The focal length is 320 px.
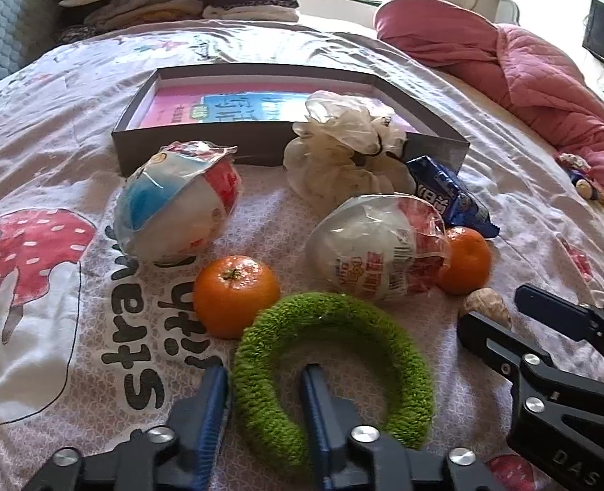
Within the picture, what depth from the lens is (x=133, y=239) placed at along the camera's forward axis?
0.395 feet

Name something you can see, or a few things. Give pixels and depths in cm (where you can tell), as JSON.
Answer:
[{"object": "round orange tangerine", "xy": [235, 294], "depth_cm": 12.4}, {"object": "fuzzy green knitted ring", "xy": [332, 382]}, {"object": "pink printed bedspread", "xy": [12, 309], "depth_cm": 11.2}]

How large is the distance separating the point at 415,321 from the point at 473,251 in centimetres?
5.5

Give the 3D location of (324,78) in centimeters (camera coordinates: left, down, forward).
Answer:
(-3.7, -23.6, 40.8)

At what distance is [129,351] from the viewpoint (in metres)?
0.12

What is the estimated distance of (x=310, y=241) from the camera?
0.14 m

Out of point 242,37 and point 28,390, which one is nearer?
point 28,390

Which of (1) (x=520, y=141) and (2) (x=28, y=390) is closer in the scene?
(2) (x=28, y=390)

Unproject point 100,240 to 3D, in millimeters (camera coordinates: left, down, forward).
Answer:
(107, -6, 147)

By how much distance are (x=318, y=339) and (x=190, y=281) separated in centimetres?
6.9

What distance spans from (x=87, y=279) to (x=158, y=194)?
6.1cm

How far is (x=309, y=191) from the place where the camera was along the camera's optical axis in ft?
0.61

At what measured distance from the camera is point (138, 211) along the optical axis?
12.0 centimetres

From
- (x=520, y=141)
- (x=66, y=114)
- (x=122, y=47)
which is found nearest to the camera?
(x=66, y=114)

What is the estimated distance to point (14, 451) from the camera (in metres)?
0.07

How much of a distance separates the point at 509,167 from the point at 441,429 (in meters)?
0.33

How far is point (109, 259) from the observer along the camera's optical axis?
5.77 inches

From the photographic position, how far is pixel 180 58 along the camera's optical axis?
469mm
